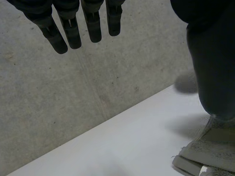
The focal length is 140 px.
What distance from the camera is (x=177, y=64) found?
878mm

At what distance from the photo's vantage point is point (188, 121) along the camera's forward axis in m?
0.422

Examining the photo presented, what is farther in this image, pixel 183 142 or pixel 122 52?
pixel 122 52

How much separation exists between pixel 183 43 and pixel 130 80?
0.451m

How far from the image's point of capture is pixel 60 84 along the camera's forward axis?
24.21 inches

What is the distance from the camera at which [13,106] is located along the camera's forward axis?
21.56 inches

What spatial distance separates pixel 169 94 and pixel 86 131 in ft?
1.417

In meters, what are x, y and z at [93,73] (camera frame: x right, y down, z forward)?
(-0.112, -0.072, 0.673)

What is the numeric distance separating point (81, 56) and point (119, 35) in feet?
0.748

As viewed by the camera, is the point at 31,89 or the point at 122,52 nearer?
the point at 31,89

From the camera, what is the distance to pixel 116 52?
72.1 centimetres

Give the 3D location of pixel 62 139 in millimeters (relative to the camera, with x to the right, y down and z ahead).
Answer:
(-237, 217, 611)

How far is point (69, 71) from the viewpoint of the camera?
63.0 centimetres

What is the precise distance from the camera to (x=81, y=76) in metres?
0.652

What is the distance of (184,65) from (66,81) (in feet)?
2.328

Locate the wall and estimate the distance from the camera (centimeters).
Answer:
[55, 102], 60.5 centimeters

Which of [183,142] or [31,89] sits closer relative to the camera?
[183,142]

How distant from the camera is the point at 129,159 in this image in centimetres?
36.1
